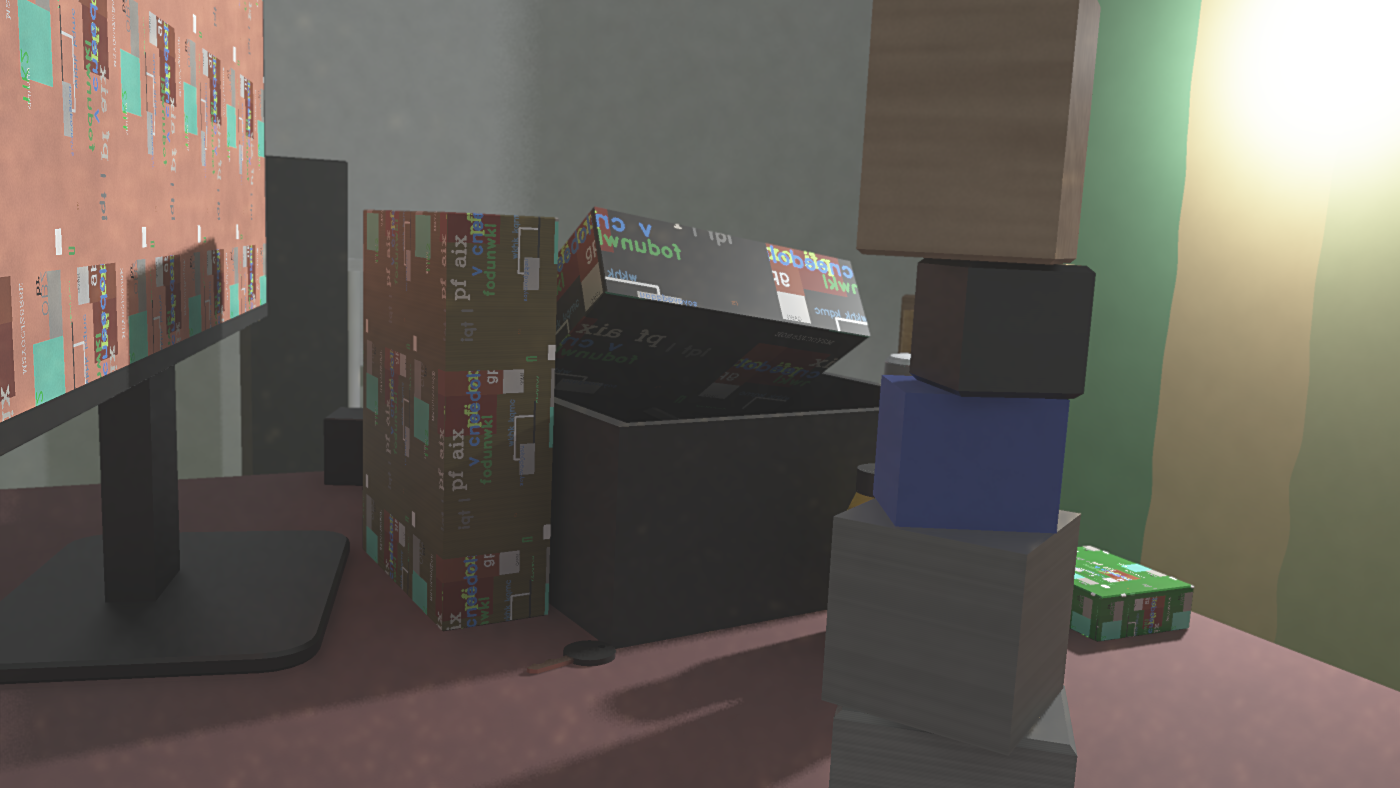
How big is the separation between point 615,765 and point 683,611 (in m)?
0.151

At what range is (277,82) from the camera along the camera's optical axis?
2.907 metres

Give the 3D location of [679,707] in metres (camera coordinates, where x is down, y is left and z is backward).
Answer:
(0.147, 0.010, -0.509)

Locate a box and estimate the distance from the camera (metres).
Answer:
(694, 319), 0.689 metres

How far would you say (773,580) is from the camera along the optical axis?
0.627m

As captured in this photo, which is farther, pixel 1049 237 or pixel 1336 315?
pixel 1336 315

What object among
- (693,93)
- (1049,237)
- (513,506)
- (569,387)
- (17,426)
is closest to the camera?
(1049,237)

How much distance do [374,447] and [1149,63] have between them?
0.811 m

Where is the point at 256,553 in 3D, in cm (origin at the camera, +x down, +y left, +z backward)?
(9.9, 27.6, -67.6)

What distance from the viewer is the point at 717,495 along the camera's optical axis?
1.957 ft

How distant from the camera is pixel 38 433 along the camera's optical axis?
38.9 cm

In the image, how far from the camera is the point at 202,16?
24.96 inches

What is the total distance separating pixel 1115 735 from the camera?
501 mm

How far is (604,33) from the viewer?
10.377 ft

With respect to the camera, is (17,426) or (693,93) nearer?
(17,426)

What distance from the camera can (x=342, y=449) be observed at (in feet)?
2.924

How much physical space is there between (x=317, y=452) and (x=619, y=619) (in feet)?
5.739

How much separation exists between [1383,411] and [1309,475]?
8.3 cm
